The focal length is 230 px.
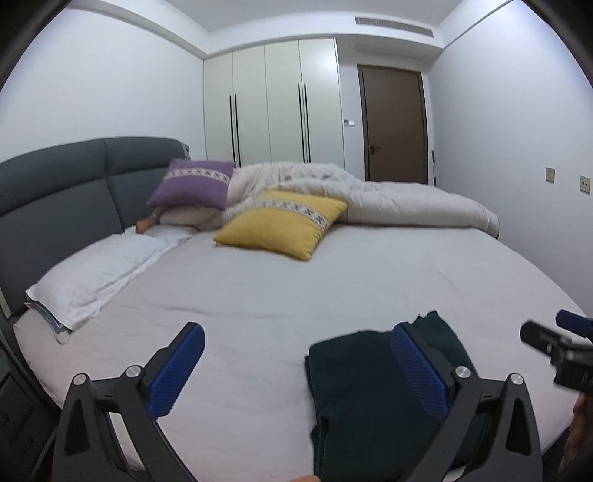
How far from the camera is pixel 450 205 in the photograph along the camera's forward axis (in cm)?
80.4

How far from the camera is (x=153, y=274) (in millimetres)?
650

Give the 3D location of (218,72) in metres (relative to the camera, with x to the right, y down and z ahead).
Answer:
(-0.886, -2.056, 1.795)

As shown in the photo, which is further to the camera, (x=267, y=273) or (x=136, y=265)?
(x=136, y=265)

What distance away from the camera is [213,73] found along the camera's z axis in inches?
71.24

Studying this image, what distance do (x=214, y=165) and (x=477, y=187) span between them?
207.6cm

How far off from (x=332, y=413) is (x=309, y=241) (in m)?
0.558

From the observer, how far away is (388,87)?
1.993 m

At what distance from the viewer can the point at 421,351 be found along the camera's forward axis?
7.6 cm

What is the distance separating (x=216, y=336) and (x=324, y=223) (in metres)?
0.557

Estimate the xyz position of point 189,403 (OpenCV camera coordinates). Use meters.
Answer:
(-0.156, 0.216, 0.248)

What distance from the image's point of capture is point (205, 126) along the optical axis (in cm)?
213.5

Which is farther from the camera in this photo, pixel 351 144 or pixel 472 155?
pixel 351 144

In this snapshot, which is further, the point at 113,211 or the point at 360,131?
the point at 360,131

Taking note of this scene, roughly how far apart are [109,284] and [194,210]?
1.826ft

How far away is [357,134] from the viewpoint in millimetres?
2336

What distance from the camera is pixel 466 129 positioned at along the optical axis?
4.612ft
